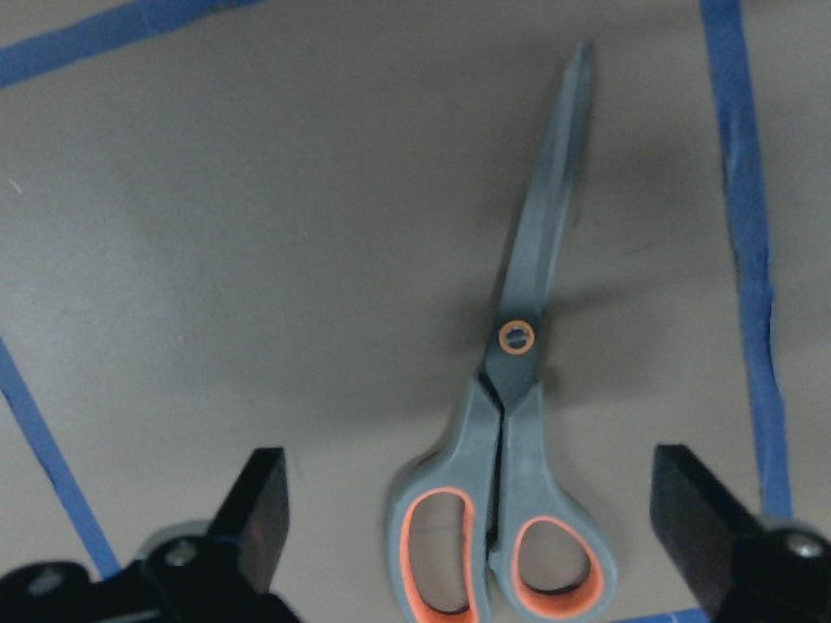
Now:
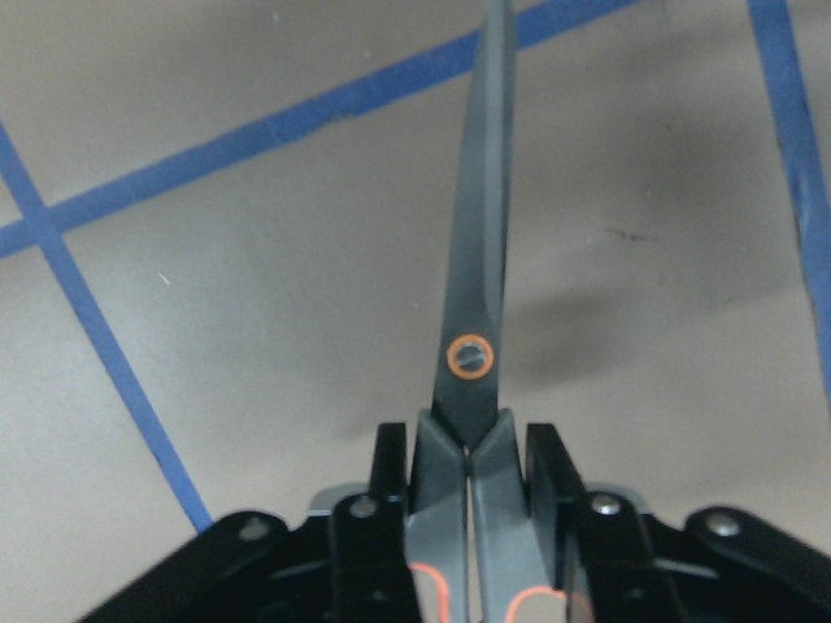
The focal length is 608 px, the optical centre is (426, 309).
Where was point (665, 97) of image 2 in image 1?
[589, 10]
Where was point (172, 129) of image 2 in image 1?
[28, 5]
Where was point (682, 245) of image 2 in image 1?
[601, 183]
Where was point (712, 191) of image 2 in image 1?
[635, 123]
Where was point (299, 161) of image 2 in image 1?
[175, 55]
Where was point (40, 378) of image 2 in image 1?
out of view
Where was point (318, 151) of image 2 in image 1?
[198, 44]
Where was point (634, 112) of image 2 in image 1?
[555, 24]
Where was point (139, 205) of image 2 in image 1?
out of view
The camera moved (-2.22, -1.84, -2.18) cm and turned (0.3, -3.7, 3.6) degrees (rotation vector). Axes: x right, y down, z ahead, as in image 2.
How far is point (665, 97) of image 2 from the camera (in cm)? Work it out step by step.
Match in image 1: (589, 10)
Lens distortion: small
Without the rotation = (589, 10) rotated by (-0.3, 3.7, -3.6) degrees = (612, -3)
Parallax in y = -3 − 97 = -100 px
Pixels from centre = -3 − 309 = -312 px
Depth = (focal length × move down − pixels from centre × move ahead) / parallax = (608 × (-1.84) − (-312) × (-2.18)) / (-100) = (-1118.72 − 680.16) / (-100) = -1798.88 / (-100) = 18.0 cm
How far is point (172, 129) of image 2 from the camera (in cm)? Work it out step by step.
Match in image 1: (28, 5)
Lens distortion: small
Without the rotation = (28, 5) rotated by (-0.3, 3.7, -3.6) degrees = (66, 44)
Parallax in x = 66 − 172 = -106 px
Pixels from centre = 66 − 426 = -360 px
Depth = (focal length × move right − pixels from centre × move ahead) / parallax = (608 × (-2.22) − (-360) × (-2.18)) / (-106) = (-1349.76 − 784.8) / (-106) = -2134.56 / (-106) = 20.1 cm
